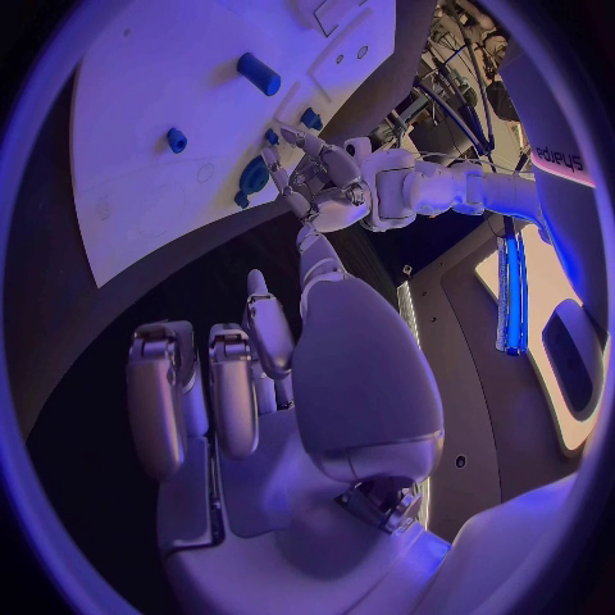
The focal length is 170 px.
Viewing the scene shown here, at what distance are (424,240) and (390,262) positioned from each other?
2.222 feet

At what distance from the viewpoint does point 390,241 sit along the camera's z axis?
255.9 cm

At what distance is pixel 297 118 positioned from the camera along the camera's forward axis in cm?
20.0

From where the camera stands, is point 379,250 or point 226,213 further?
point 379,250

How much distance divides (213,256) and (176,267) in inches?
4.20

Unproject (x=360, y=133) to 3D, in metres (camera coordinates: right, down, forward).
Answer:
(0.204, -0.492, 0.482)

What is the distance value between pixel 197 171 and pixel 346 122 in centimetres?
39.3

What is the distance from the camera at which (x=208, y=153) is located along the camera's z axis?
0.475ft

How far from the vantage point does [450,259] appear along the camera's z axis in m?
2.163

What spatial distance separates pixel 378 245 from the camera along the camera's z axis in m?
2.608

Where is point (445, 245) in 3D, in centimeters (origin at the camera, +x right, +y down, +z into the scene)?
(240.2, -82.6, 228.8)

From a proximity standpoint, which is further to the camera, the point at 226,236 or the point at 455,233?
the point at 455,233

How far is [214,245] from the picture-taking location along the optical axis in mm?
347

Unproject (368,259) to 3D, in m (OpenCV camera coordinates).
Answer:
(0.849, -0.491, 2.147)

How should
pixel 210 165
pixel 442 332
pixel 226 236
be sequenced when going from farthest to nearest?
pixel 442 332
pixel 226 236
pixel 210 165

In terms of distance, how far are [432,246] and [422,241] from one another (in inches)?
8.35

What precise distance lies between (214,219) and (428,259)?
3.244 metres

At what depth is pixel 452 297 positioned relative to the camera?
1.847 meters

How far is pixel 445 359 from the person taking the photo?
1567 mm

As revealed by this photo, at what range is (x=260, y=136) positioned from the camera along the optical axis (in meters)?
0.189

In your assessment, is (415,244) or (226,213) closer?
(226,213)

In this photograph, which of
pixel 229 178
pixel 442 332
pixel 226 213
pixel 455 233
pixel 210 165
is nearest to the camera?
pixel 210 165

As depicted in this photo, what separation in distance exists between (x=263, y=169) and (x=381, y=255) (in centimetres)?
283.5
